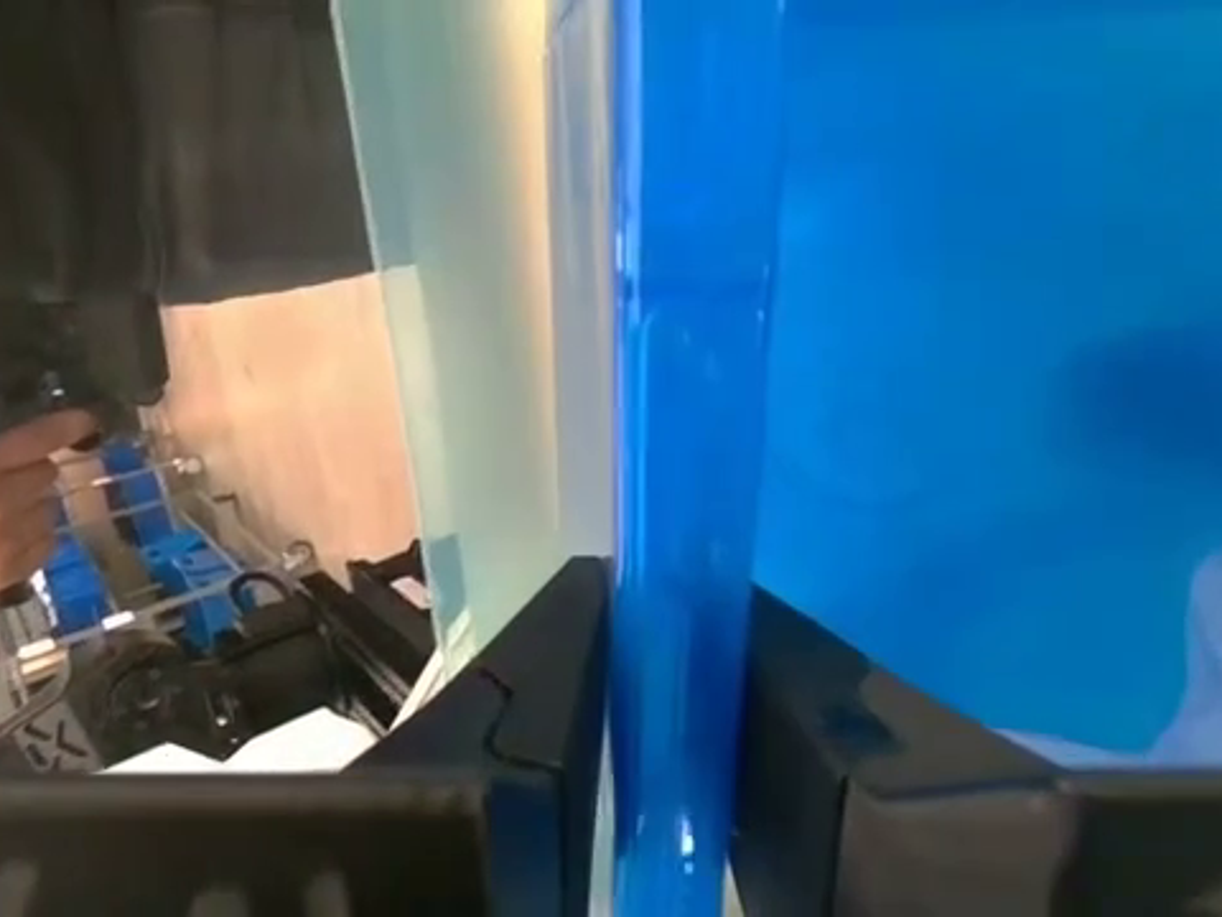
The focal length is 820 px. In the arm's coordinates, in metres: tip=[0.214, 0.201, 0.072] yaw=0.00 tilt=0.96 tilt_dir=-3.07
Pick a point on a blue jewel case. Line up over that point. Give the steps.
Blue jewel case: at (981, 383)
Spot straight below the gripper: (978, 457)
Offset right in the image ≈ -0.003 m
Offset up in the image ≈ 0.013 m
Image right, in the arm's axes = (cos(yaw), sin(yaw)) = (cos(0.00), sin(0.00)) = (1.000, 0.000)
Image up, in the arm's axes = (-sin(yaw), cos(yaw)) = (0.000, 1.000)
Move = offset right × image right + offset up × image up = -0.003 × (1.000, 0.000) + 0.013 × (0.000, 1.000) = (-0.003, 0.013) m
Goal = tip + move = (0.214, 0.201) + (-0.003, 0.013) = (0.211, 0.214) m
Length of the move = √((-0.003)² + 0.013²) = 0.013 m
Lined up before the move (within 0.02 m)? 0.013 < 0.02, so yes
